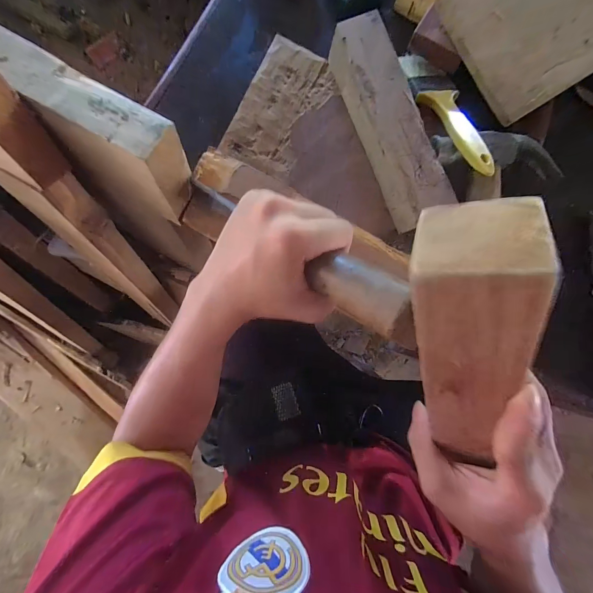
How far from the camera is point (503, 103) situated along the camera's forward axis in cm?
28.8

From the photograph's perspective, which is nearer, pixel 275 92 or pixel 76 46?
pixel 275 92

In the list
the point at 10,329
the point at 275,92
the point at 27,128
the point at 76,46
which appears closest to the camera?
the point at 27,128

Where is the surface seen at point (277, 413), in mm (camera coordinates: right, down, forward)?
(-26, 160, 412)

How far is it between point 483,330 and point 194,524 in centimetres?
25.9

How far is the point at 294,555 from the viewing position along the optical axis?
202mm

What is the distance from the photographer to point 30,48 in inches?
8.42

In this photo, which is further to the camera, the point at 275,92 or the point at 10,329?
the point at 10,329

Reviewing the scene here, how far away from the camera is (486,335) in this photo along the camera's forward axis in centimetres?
12.5

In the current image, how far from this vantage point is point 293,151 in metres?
0.303

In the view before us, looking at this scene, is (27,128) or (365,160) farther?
(365,160)

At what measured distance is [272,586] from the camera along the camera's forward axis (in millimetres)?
180

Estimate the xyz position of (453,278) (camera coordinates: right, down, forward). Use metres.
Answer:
(0.058, -0.006, 0.111)

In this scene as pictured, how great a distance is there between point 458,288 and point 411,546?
10.46 inches

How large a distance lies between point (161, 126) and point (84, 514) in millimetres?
291

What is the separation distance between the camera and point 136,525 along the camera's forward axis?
0.719 feet

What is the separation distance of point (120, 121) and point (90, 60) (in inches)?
49.31

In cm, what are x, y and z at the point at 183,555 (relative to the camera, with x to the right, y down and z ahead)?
(-7.8, 17.9, 20.8)

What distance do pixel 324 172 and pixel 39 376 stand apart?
1078mm

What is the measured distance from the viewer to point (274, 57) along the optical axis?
0.996 ft

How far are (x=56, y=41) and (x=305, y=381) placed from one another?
1.424 metres

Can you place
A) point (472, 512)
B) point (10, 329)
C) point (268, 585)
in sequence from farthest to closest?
point (10, 329)
point (472, 512)
point (268, 585)

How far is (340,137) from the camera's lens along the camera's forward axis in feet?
1.006
